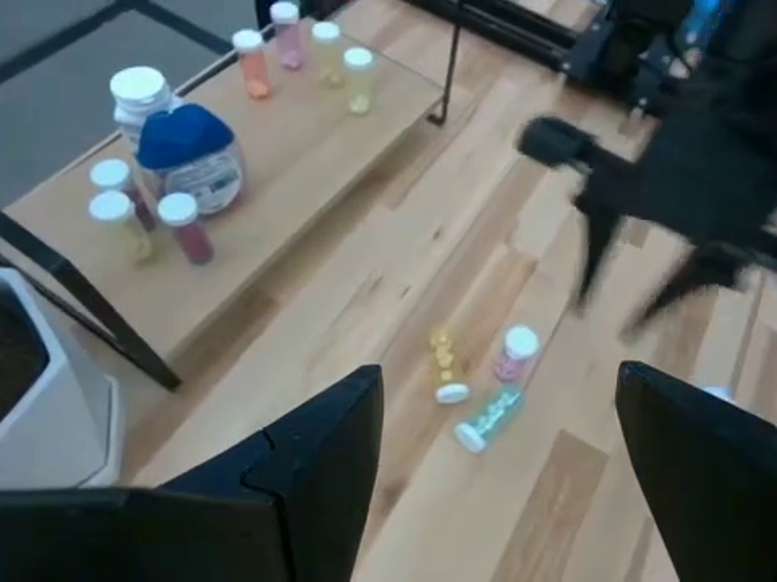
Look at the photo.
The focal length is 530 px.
**Question:** need the TCP aimed at the white bottle at (x=143, y=94), camera frame up or down?
**Answer:** up

**Question:** how far do I still have to push forward to be even with the white bottle at (x=143, y=94)
A rough figure will do.
**Answer:** ~33 cm

**Question:** With respect to the gripper, is the white bottle at (x=143, y=94) located on the left or on the right?
**Answer:** left

